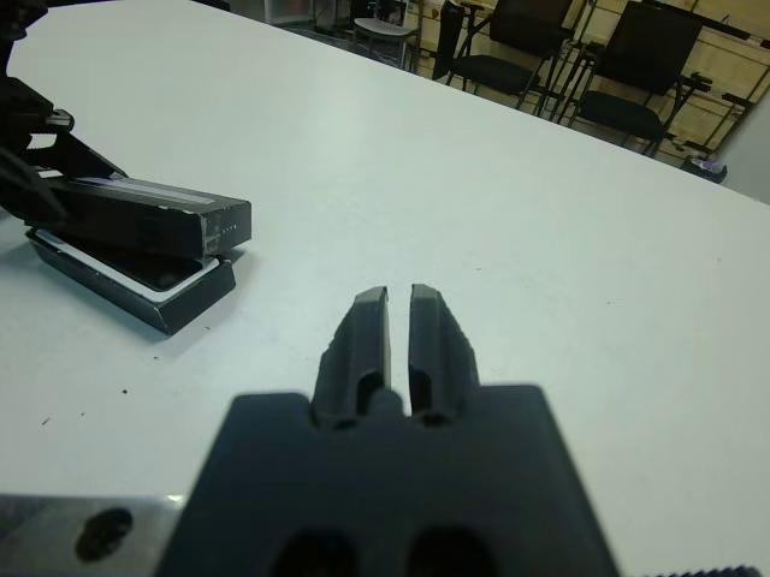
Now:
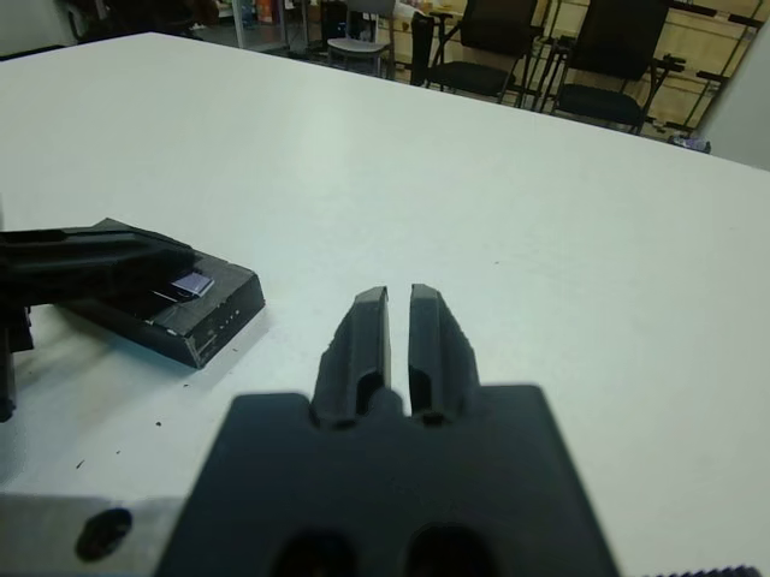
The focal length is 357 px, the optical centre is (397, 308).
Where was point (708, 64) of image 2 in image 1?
[734, 87]
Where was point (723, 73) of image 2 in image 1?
[749, 99]
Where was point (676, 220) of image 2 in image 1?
[669, 244]
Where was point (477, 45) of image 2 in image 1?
[505, 40]
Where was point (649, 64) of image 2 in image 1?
[675, 80]
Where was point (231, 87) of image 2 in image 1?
[245, 59]
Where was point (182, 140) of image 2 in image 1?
[187, 108]
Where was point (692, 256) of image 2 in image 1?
[677, 282]
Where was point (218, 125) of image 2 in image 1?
[225, 97]
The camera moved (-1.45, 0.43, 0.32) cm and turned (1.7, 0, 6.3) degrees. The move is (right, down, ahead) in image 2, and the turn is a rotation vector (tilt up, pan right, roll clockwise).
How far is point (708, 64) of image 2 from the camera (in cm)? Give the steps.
Match in image 1: (734, 87)
Lens distortion: too large to triangulate
Depth by eye ≈ 182.8 cm
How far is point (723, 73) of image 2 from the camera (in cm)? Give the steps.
Match in image 1: (749, 99)
Lens distortion: too large to triangulate
Depth by eye ≈ 181.9 cm
